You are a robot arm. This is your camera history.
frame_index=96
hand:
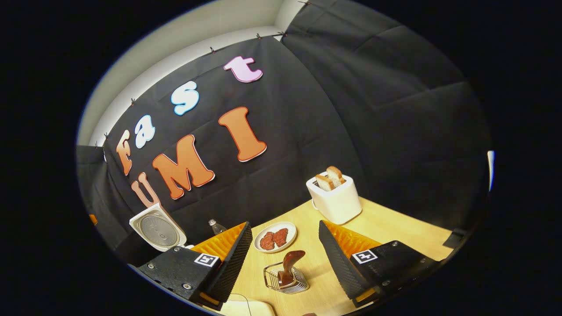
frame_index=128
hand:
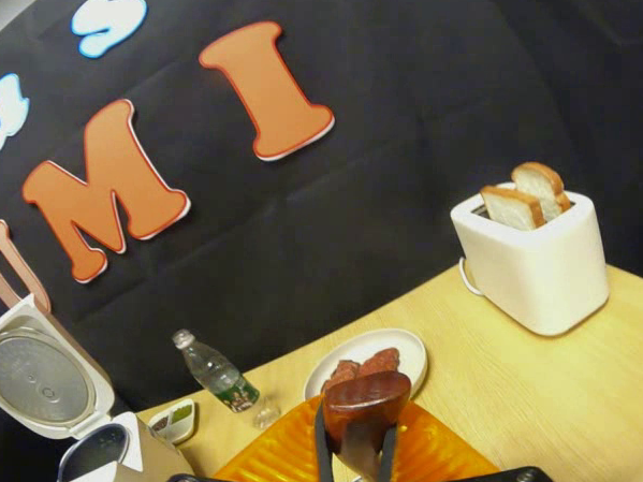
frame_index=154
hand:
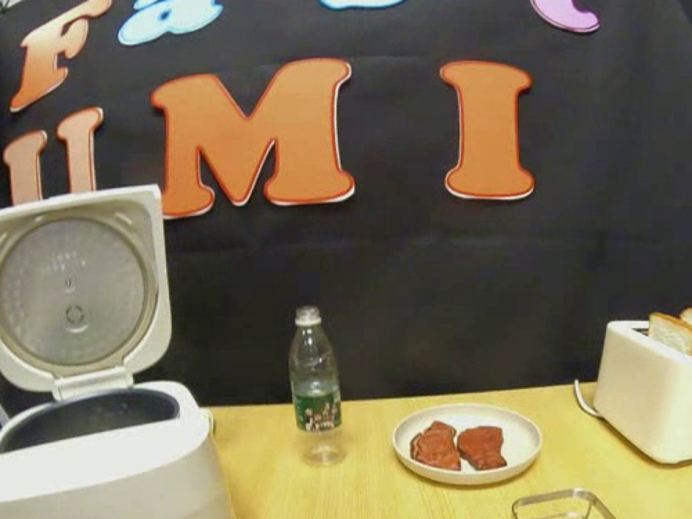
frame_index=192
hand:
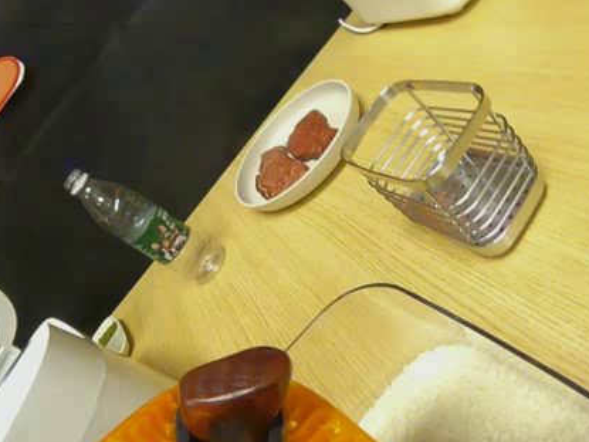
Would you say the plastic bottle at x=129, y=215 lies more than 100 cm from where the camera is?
no

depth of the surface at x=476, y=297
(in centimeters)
around 25.9 cm

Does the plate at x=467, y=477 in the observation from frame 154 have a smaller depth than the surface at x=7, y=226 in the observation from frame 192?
yes

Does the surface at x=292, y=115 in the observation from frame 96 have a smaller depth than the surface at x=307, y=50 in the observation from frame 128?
no

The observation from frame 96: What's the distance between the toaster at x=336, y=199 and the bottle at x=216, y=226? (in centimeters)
around 46.2 cm

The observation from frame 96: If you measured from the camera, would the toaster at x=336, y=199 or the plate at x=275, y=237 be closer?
the toaster

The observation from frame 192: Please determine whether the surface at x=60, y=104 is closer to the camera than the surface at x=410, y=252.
no

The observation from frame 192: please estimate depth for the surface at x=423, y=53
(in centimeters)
around 46.6 cm

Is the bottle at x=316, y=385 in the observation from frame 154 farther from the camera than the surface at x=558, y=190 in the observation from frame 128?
yes

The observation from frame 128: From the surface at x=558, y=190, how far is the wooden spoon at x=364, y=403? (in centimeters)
around 32.4 cm

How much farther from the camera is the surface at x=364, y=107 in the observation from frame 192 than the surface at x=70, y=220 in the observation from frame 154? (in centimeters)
10.5 cm

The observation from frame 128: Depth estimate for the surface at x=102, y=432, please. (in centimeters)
around 37.3 cm

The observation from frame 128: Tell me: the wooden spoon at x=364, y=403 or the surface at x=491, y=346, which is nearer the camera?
the wooden spoon at x=364, y=403

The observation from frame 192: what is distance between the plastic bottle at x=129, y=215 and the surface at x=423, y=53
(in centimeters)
around 39.4 cm

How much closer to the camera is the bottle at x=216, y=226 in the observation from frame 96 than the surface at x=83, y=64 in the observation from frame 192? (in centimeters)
16.0 cm

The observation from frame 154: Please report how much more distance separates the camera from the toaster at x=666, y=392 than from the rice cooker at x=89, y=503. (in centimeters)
around 19.0 cm

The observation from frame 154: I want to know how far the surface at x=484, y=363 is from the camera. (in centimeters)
around 76.3 cm

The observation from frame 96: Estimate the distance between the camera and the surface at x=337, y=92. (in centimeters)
around 65.7 cm

